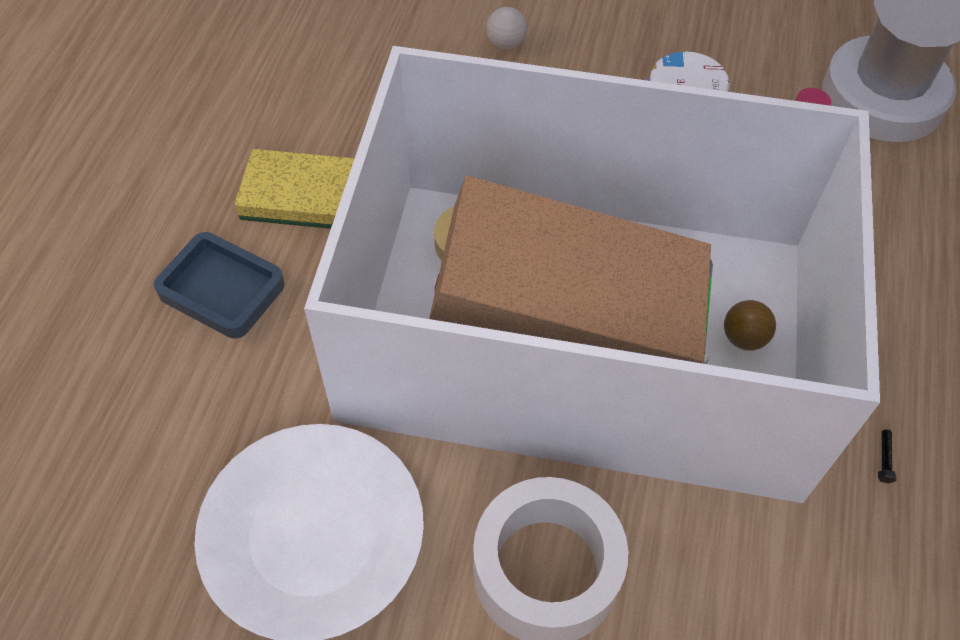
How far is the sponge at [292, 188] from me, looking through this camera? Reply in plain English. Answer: Around 90.1 cm.
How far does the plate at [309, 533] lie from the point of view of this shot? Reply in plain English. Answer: Somewhere near 74.5 cm.
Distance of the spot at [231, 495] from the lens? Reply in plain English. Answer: Approximately 75.0 cm.
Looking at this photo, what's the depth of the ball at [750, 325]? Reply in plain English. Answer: 80.5 cm.
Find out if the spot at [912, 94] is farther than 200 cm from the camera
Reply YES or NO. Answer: NO.
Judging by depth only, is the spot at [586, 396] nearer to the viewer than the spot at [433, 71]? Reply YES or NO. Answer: YES.
